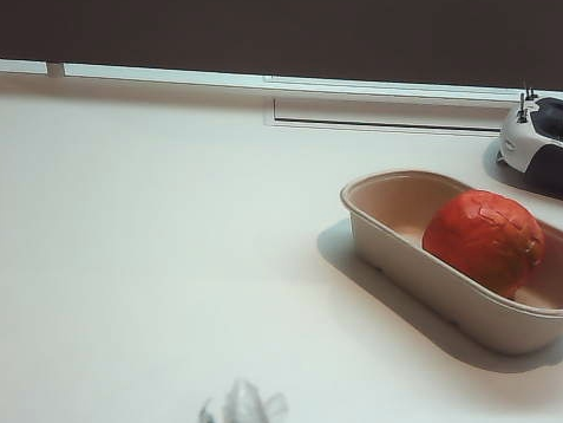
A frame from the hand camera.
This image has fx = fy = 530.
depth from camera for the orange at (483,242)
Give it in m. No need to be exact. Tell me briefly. The camera is separated from the orange at (483,242) by 0.34m.
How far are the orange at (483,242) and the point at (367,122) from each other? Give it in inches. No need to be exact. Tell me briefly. Going straight from the orange at (483,242) to the point at (367,122) covers 15in.
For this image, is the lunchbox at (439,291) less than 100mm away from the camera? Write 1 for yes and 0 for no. 0
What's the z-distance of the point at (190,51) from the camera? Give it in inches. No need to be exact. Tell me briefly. The estimated depth of the point at (190,51) from the camera is 30in.
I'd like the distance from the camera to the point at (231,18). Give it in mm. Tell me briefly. The depth of the point at (231,18) is 740mm.
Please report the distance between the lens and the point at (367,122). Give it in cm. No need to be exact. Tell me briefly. The point at (367,122) sits 70cm from the camera.
